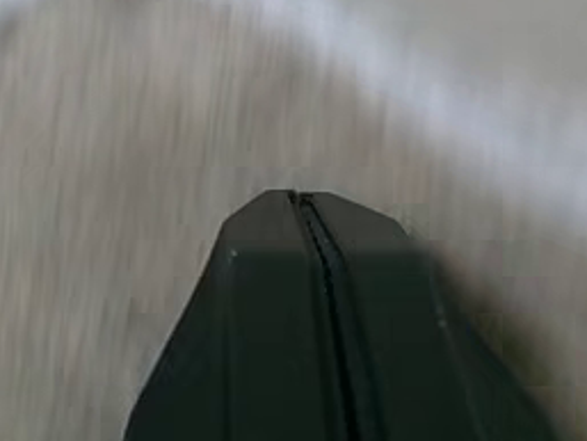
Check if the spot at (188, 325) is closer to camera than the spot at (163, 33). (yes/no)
yes

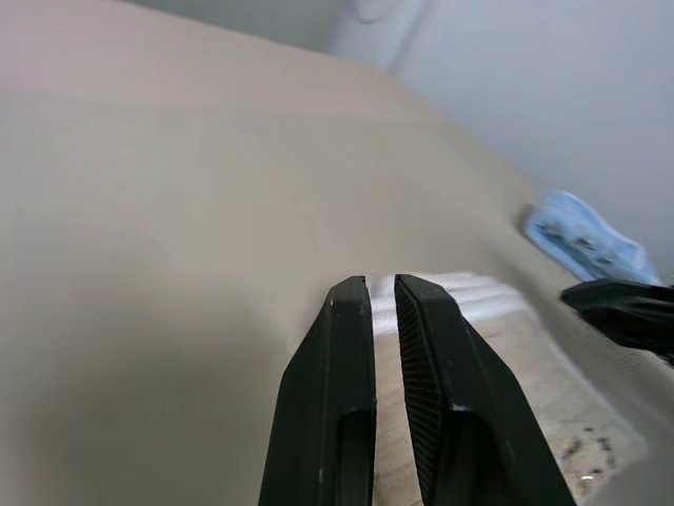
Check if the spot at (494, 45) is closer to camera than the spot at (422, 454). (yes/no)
no

